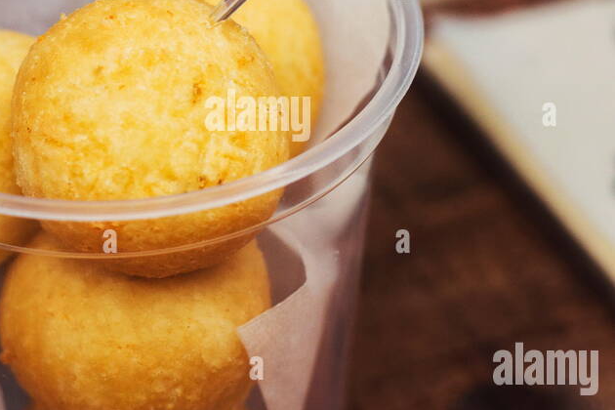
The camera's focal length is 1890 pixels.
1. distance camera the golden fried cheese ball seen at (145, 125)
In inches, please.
11.1 in
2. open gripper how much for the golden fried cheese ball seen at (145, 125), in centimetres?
4.2 cm
